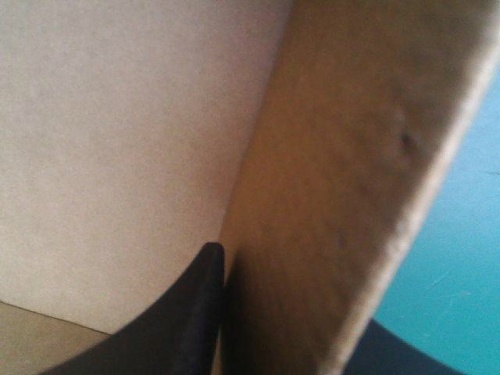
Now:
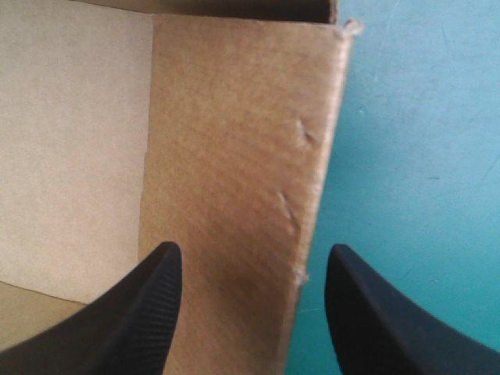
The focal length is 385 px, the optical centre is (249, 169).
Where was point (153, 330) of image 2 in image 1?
on the gripper
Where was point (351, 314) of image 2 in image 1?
on the gripper
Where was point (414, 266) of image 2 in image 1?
[445, 275]
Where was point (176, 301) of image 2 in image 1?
on the gripper
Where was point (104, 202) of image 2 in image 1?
[46, 168]
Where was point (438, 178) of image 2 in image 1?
[497, 172]
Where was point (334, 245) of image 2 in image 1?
on the gripper
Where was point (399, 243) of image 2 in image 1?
[433, 247]
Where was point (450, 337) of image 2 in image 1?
on the gripper
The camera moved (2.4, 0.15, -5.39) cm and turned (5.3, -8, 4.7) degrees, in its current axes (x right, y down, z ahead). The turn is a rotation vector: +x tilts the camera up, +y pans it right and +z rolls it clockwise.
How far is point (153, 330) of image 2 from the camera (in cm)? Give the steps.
In image 1: it moves with the camera, so can't triangulate
Depth ≈ 9.3 cm
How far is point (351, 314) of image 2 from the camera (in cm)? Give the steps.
In image 1: it moves with the camera, so can't triangulate
Depth ≈ 9.6 cm
